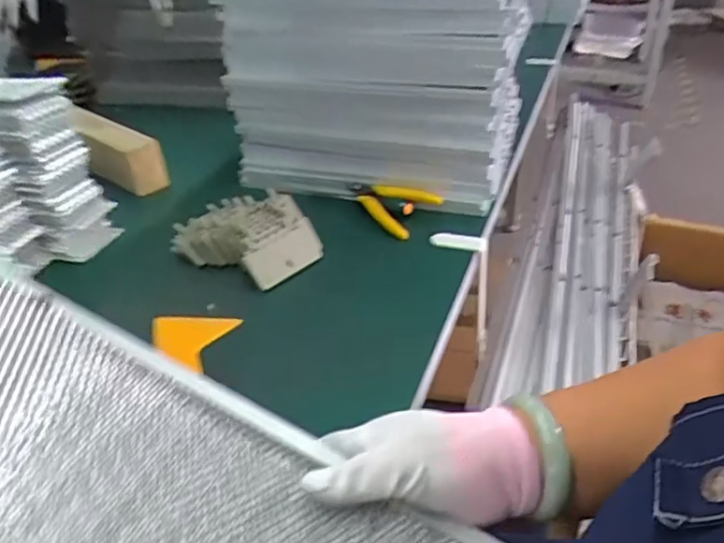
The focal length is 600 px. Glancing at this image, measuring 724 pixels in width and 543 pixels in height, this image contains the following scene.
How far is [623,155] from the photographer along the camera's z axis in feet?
4.22

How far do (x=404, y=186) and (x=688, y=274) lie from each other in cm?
63.3

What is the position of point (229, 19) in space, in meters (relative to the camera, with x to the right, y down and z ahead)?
(-0.153, -0.293, 0.718)

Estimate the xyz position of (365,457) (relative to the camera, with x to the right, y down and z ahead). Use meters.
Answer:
(0.002, 0.099, 0.321)

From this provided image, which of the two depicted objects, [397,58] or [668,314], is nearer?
[397,58]

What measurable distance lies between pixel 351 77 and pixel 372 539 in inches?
21.05

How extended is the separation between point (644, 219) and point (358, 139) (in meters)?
0.60

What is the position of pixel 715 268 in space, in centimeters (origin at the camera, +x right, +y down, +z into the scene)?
(63.4, -0.6, 105.1)

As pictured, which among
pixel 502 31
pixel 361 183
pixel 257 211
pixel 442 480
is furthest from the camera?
pixel 361 183

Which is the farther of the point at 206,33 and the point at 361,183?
the point at 206,33

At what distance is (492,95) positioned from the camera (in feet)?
2.17

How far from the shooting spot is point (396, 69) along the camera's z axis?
2.212 ft

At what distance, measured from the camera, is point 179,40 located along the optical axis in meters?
1.09

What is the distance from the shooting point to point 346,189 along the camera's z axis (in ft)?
2.53

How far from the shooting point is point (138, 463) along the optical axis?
33.0cm

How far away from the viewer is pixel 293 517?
31.8cm

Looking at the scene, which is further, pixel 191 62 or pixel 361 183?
pixel 191 62

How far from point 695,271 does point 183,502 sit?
3.333 ft

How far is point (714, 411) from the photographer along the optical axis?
252 mm

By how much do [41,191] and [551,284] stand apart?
671 millimetres

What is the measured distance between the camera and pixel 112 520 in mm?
310

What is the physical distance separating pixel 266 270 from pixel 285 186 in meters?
0.19

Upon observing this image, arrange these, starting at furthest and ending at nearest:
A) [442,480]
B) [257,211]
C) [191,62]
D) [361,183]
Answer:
[191,62] > [361,183] > [257,211] > [442,480]
